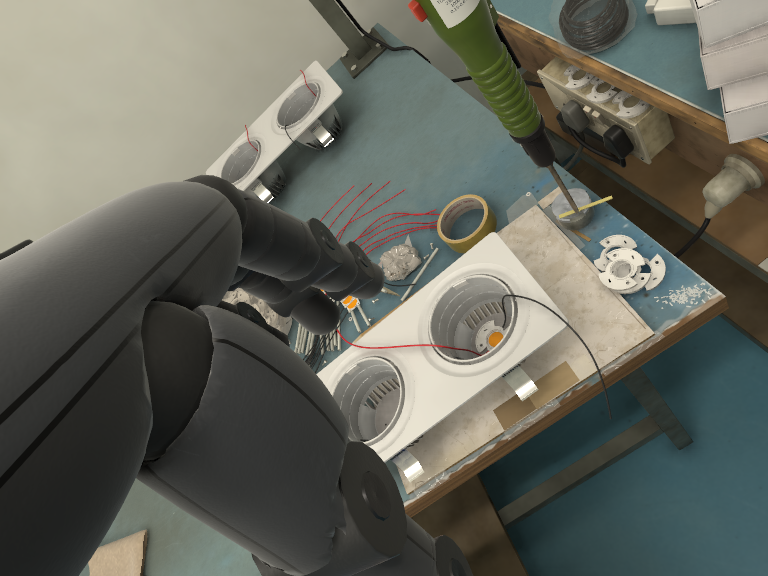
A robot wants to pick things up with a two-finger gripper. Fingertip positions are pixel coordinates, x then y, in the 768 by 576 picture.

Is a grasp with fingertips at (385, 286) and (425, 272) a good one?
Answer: No

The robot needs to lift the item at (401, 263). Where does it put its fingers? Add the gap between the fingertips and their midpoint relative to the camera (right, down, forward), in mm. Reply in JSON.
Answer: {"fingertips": [[386, 285], [415, 251]], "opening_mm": 55, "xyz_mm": [21, -24, 697]}

